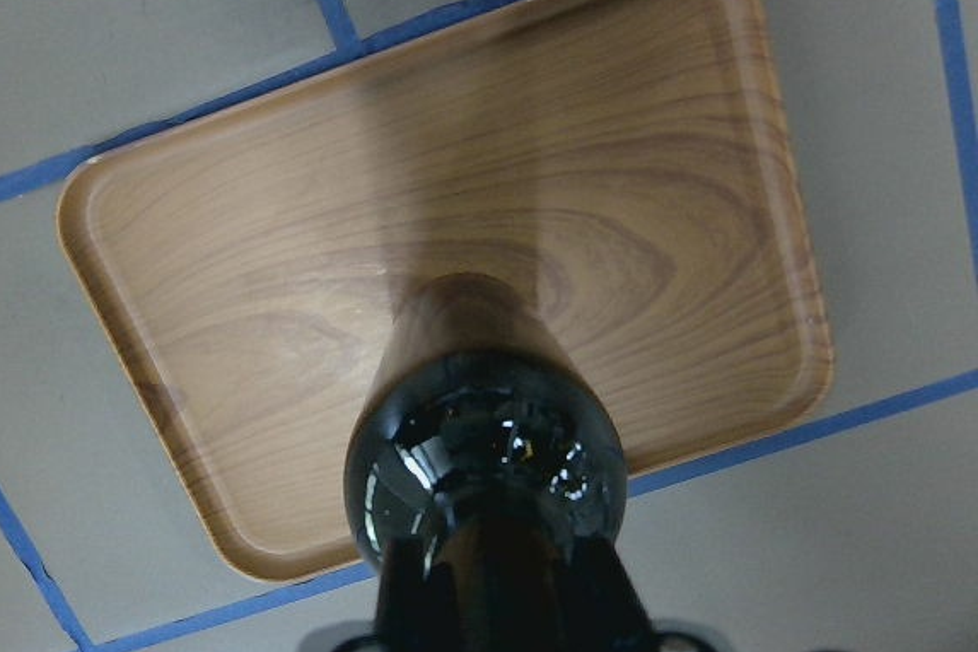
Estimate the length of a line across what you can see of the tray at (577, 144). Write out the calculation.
Actual span ~ 31.6 cm
Edge pixels: (138, 395), (792, 165)
Span in the image = sqrt((792 - 138)**2 + (395 - 165)**2) = 693 px
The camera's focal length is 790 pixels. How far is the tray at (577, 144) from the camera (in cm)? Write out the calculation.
Distance from the camera = focal length * actual span / span in the image = 790 * 31.6 / 693 = 36.0 cm
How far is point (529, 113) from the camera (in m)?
0.339
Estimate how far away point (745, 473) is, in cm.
39.9
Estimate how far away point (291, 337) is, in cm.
36.8
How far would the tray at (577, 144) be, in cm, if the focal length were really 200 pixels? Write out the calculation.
Distance from the camera = focal length * actual span / span in the image = 200 * 31.6 / 693 = 9.1 cm
